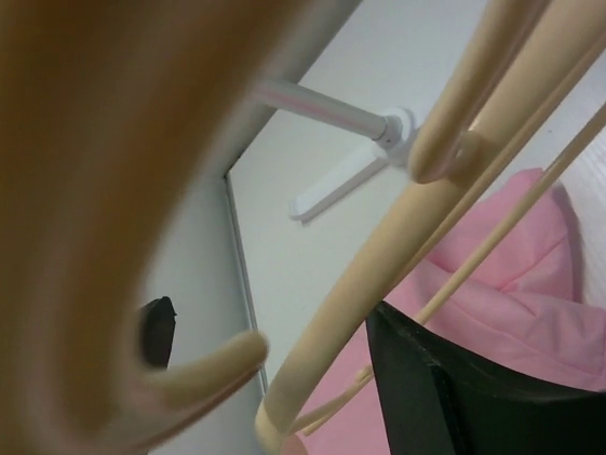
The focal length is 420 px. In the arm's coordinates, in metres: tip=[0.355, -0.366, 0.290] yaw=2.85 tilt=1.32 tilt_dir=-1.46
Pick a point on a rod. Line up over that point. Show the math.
Rod: pixel (280, 94)
Where the gripper would land: (570, 329)
Offset right in the image ~ -0.132 m
Offset up in the image ~ 0.197 m
Image right, in the arm's axes = (cos(yaw), sin(yaw)) = (cos(2.85), sin(2.85)) = (-0.958, 0.287)
Image up, in the arm's axes = (-sin(yaw), cos(yaw)) = (-0.287, -0.958)
Move = offset right * image right + offset up * image up = -0.132 * (-0.958, 0.287) + 0.197 * (-0.287, -0.958) = (0.070, -0.227) m
New position = tip + move = (0.355, -0.366) + (0.070, -0.227) = (0.425, -0.593) m
Length of the move = sqrt(0.070**2 + (-0.227)**2) = 0.238 m
Lined up to begin with (within 0.02 m)? 0.238 >= 0.02, so no
